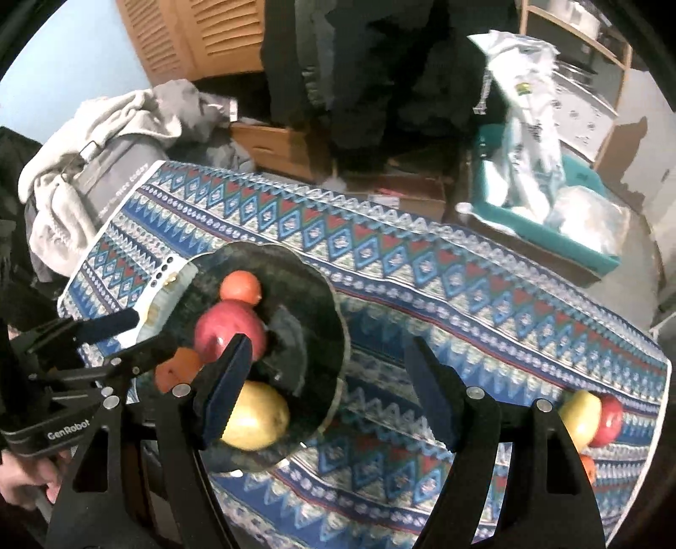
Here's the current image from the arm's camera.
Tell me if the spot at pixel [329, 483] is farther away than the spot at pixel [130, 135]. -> No
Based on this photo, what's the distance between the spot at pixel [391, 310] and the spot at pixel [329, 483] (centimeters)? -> 17.9cm
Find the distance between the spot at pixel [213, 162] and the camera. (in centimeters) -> 74.2cm
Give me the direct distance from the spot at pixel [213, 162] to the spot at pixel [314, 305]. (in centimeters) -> 72.0cm
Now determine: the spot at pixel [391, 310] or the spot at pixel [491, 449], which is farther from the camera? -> The spot at pixel [391, 310]
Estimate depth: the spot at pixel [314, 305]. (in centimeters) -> 25.8cm
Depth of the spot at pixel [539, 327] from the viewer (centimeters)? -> 22.7cm
